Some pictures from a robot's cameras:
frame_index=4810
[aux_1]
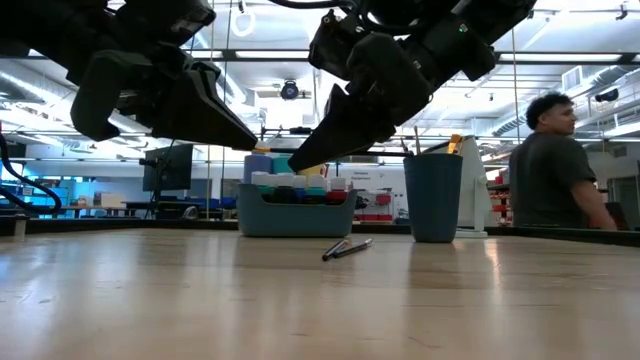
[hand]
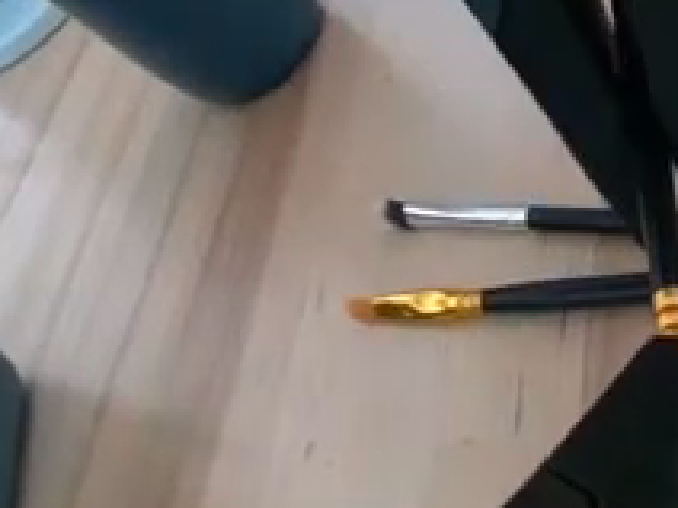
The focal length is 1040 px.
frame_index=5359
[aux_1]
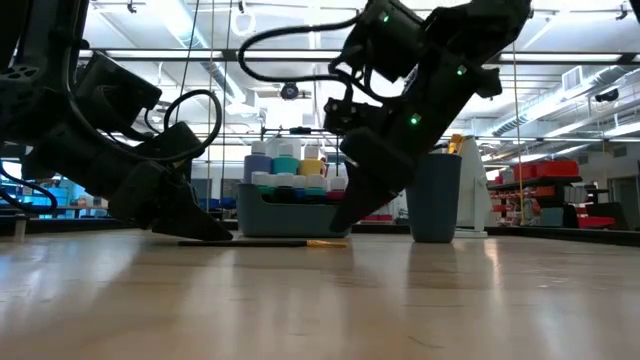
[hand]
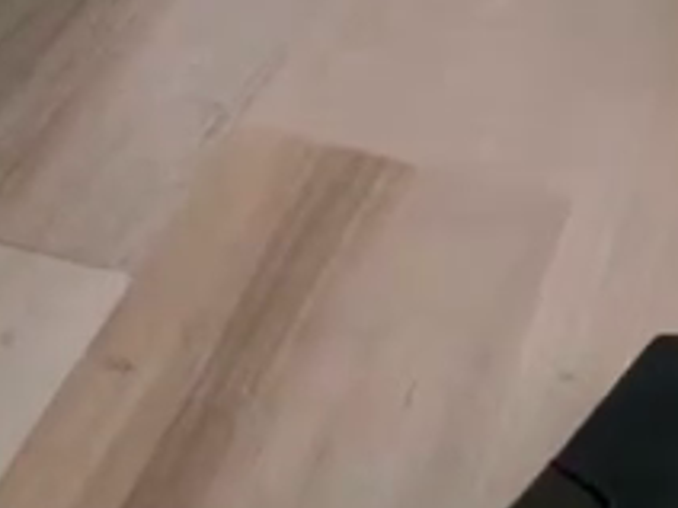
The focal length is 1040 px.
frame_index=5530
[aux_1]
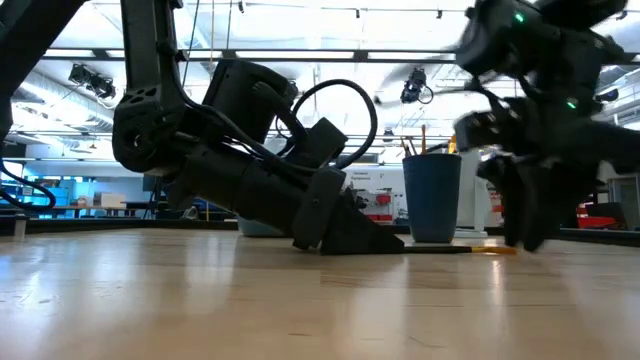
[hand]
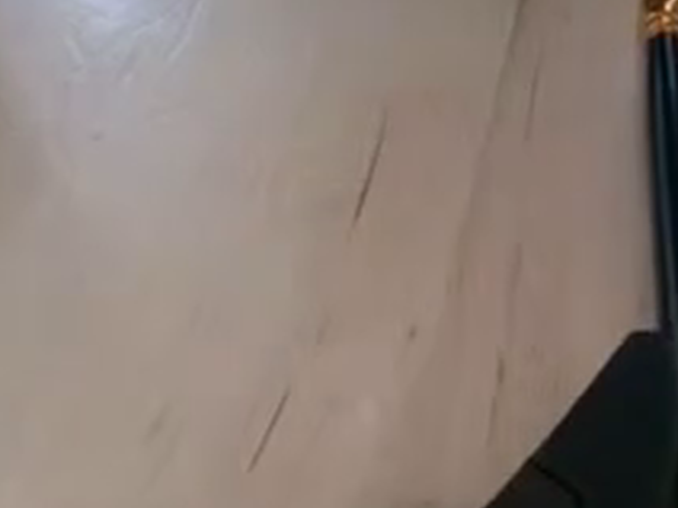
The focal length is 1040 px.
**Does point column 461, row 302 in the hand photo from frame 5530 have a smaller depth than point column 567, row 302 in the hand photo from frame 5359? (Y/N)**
N.

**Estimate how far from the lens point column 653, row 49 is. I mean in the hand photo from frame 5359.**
14.3cm.

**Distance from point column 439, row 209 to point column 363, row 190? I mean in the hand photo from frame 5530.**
1.3cm.

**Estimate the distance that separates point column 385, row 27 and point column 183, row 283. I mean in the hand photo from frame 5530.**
7.2cm.

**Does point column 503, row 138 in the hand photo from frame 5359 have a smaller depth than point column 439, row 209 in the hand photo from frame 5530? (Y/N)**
Y.

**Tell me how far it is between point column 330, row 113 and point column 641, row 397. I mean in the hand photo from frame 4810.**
26.8cm.

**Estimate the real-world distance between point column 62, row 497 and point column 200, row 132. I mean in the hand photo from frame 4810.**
13.3cm.

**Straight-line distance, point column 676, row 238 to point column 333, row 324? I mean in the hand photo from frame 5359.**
4.2cm.

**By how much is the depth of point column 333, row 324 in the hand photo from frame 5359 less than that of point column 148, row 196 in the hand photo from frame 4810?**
26.3cm.

